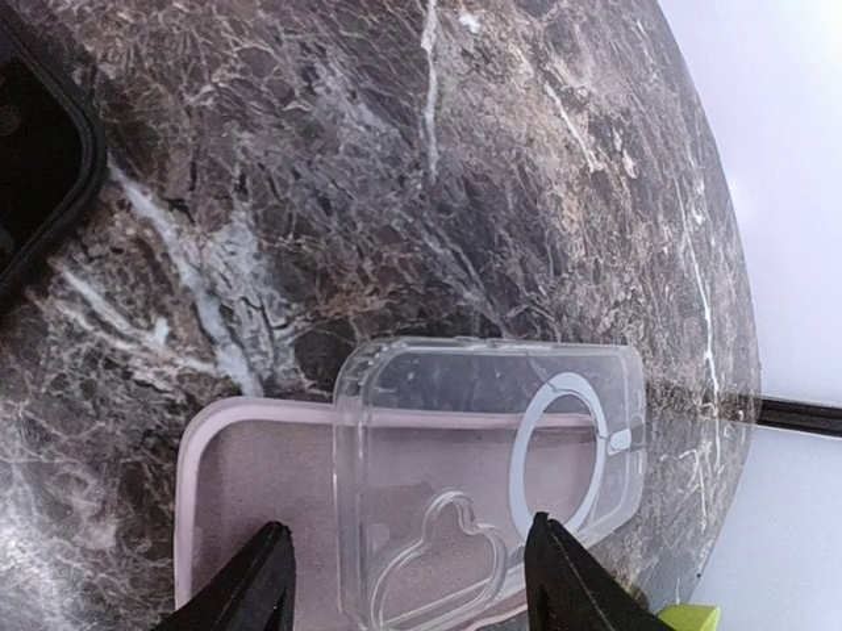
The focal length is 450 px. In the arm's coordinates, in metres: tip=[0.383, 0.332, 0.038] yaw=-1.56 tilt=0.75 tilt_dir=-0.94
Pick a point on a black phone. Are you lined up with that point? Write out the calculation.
Black phone: at (50, 132)
Spot straight below the gripper: (364, 514)
Offset right in the picture ≈ -0.070 m
Offset up in the picture ≈ 0.086 m
Picture right, in the arm's axes = (cos(yaw), sin(yaw)) = (cos(-1.56), sin(-1.56)) = (0.011, -1.000)
Picture up, in the arm's axes = (-sin(yaw), cos(yaw)) = (1.000, 0.011)
Move = offset right × picture right + offset up × picture up = -0.070 × (0.011, -1.000) + 0.086 × (1.000, 0.011) = (0.085, 0.071) m
Goal = tip + move = (0.383, 0.332) + (0.085, 0.071) = (0.468, 0.403) m
Distance to move = √(0.085² + 0.071²) = 0.111 m
Lined up (within 0.02 m)? 0.111 ≥ 0.02, so no
